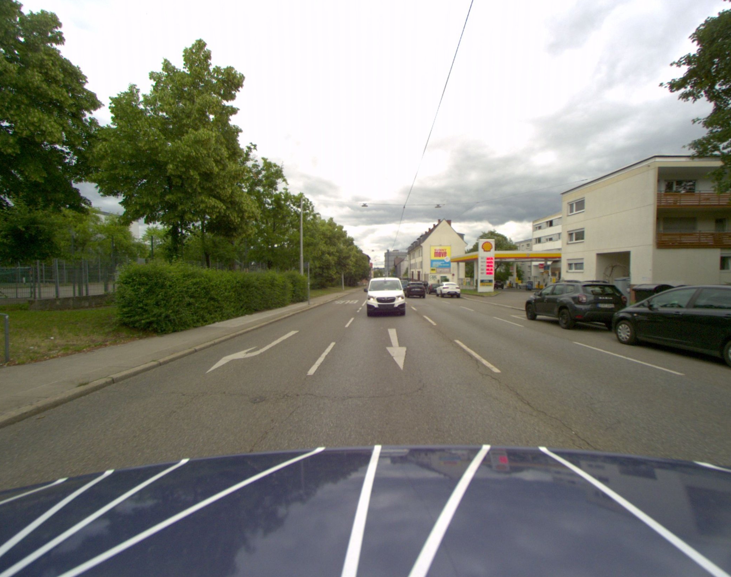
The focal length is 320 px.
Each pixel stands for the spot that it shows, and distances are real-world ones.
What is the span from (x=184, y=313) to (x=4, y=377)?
4.46m

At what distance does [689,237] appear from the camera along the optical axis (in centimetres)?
2164

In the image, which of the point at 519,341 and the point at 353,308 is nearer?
the point at 519,341

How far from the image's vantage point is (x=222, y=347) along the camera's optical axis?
8978mm

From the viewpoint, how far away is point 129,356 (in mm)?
7479

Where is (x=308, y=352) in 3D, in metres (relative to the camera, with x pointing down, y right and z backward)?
(1.56, -1.37, -7.90)

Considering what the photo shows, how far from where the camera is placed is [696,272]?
67.4 feet

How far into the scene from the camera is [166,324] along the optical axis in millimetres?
9550

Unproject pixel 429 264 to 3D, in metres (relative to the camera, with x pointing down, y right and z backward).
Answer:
(-5.73, 15.77, -77.50)

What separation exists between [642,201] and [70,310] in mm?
32718

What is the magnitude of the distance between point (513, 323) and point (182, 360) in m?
11.9

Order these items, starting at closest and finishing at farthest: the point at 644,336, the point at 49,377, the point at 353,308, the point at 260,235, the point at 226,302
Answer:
the point at 49,377 < the point at 644,336 < the point at 226,302 < the point at 353,308 < the point at 260,235

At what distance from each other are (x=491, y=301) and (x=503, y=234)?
2196 inches

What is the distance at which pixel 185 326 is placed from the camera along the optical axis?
10378 millimetres

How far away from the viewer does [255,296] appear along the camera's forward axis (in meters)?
15.5

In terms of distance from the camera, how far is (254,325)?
12420mm

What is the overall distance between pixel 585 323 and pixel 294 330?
9.67m

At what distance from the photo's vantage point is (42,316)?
10.1 m

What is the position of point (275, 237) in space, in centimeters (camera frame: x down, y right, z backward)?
(-425, -738, -2681)

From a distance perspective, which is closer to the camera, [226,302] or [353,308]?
[226,302]

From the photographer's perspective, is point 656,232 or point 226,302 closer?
point 226,302

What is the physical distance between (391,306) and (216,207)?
29.2 ft

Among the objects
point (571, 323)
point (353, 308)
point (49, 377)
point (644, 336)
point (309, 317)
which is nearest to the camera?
point (49, 377)
